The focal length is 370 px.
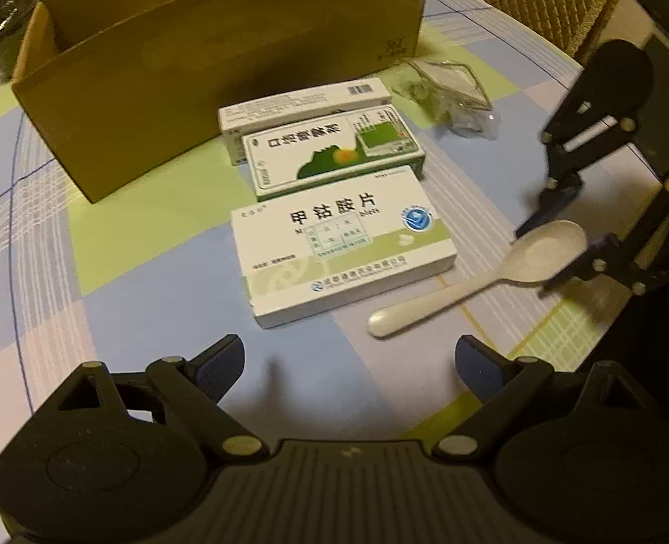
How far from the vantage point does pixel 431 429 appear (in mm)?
200

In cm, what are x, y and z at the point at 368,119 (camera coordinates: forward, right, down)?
(26.4, 2.5, -11.6)

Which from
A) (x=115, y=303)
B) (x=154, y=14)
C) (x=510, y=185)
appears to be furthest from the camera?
(x=510, y=185)

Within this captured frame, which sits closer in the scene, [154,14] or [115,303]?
[154,14]

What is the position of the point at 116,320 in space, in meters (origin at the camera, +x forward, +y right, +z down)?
(0.225, -0.153, 0.035)

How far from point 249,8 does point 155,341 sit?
238 millimetres

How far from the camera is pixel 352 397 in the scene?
8.24 inches

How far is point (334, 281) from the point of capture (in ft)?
0.701

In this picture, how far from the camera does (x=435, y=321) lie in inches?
9.06

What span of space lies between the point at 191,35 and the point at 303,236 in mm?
163

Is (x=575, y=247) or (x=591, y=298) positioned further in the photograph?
(x=591, y=298)

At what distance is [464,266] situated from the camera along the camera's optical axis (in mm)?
248

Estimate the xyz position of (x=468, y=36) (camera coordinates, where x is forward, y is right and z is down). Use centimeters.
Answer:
(39.1, 17.3, -30.7)

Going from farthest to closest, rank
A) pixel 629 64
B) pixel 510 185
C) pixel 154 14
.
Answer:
pixel 510 185
pixel 154 14
pixel 629 64

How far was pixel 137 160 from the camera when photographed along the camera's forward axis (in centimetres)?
26.5

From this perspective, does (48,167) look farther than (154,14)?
Yes

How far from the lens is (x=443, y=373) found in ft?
0.707

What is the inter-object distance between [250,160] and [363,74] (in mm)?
175

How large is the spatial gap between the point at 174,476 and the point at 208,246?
0.708 ft

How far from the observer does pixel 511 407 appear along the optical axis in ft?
0.235

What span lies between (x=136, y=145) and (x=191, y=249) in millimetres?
100

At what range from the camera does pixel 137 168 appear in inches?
10.66

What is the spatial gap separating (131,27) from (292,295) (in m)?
0.200
